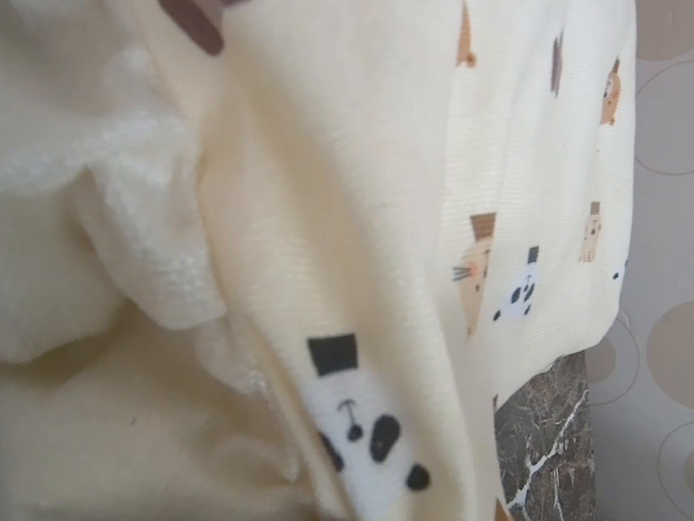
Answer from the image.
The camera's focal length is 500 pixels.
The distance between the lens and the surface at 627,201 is 10.6 inches.
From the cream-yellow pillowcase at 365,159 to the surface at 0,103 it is 2.3 inches.
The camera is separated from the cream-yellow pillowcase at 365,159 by 3.2 inches.
